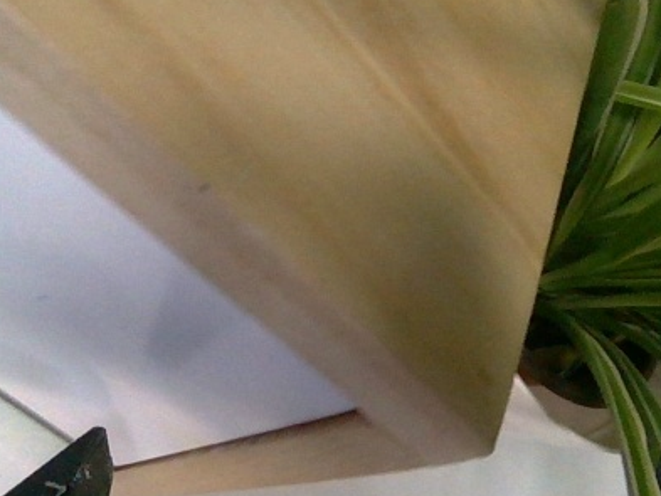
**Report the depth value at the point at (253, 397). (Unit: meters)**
approximately 0.091 meters

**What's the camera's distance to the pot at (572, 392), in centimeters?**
approximately 23.9 centimeters

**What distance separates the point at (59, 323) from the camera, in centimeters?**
approximately 9.9 centimeters

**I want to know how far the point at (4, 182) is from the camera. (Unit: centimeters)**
approximately 7.6 centimeters

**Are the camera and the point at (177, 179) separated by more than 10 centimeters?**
no

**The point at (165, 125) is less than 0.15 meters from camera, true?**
yes

